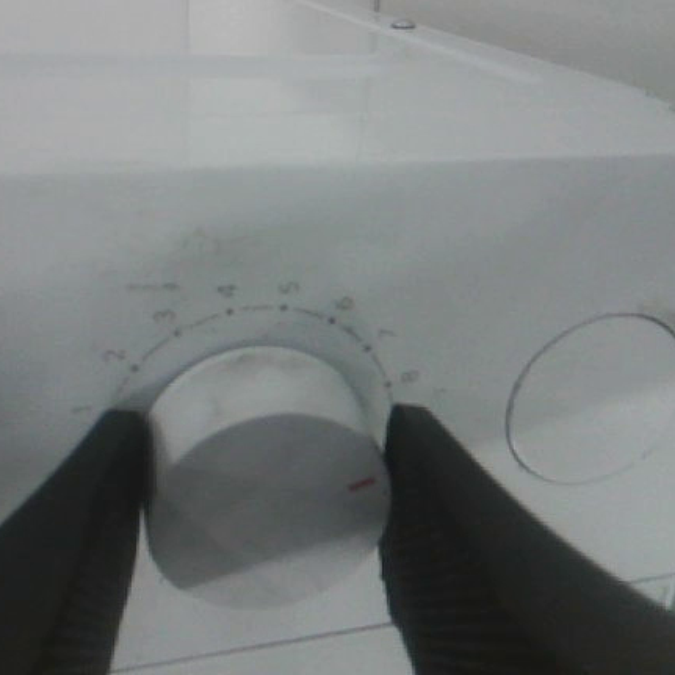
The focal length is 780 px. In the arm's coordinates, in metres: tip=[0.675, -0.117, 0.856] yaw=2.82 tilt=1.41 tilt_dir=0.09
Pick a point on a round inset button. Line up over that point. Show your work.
Round inset button: pixel (600, 401)
Going straight down, the gripper lands at: (257, 471)
Error right in the image: about -0.009 m, ignoring height (the point only appears right of the landing spot because of the viewpoint)
Error up in the image: about -0.010 m, ignoring height (the point only appears above the landing spot because of the viewpoint)
Image right, in the arm's axes = (cos(yaw), sin(yaw)) = (cos(2.82), sin(2.82)) = (-0.949, 0.316)
Image up, in the arm's axes = (-sin(yaw), cos(yaw)) = (-0.316, -0.949)
Move = error right * image right + error up * image up = -0.009 * (-0.949, 0.316) + (-0.010) * (-0.316, -0.949) = (0.012, 0.007) m
New position = tip + move = (0.675, -0.117) + (0.012, 0.007) = (0.687, -0.110) m
Length of the move = sqrt(0.012^2 + 0.007^2) = 0.014 m
Lined up already (within 0.02 m)? 0.014 < 0.02, so yes
